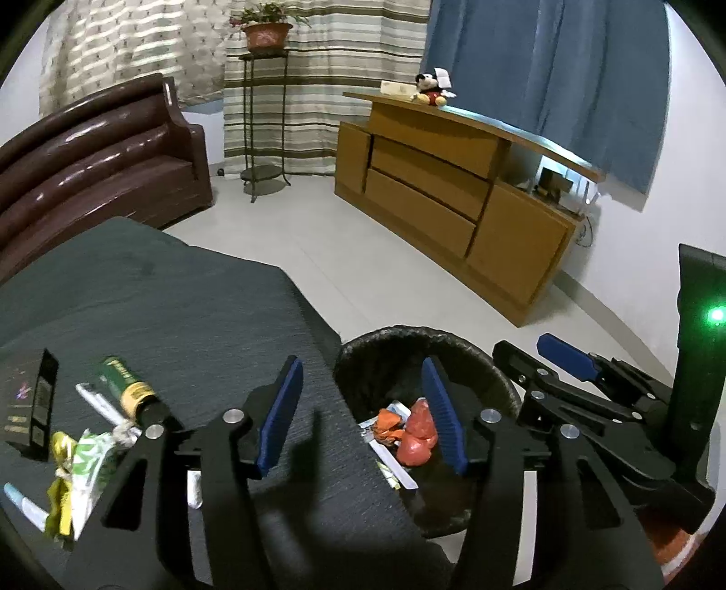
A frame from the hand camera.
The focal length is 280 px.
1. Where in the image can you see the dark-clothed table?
(x=150, y=309)
